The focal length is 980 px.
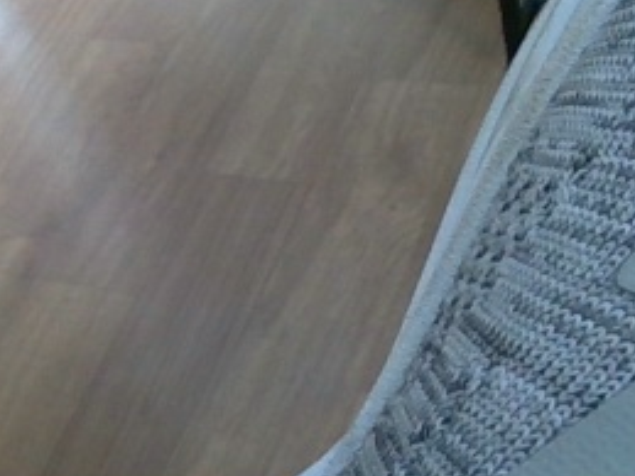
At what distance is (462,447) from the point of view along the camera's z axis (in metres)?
0.079

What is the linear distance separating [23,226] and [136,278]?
0.153m

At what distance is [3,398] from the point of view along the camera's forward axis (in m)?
0.797

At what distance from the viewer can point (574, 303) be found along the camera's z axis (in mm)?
80

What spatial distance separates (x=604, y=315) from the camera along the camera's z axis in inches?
3.07

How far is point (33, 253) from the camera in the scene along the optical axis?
89.3cm

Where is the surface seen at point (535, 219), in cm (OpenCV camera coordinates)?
(1.9, -0.1, 8.9)

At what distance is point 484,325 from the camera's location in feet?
0.281

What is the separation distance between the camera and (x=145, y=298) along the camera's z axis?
0.823 m

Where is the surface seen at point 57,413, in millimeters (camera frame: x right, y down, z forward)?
(-209, 142, 772)

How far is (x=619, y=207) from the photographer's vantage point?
0.083m

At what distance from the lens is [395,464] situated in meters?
0.085

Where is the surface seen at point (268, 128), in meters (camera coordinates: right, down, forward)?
(-0.046, -0.099, 0.914)
